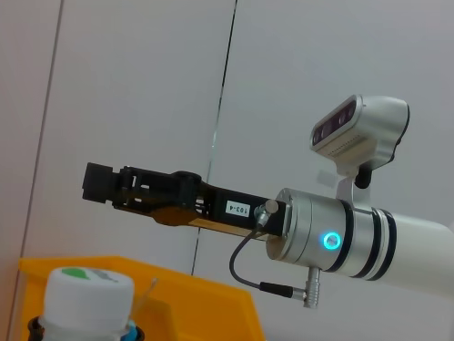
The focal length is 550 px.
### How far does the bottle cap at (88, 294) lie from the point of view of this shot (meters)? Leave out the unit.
0.20

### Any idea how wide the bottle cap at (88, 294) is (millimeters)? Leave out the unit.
31

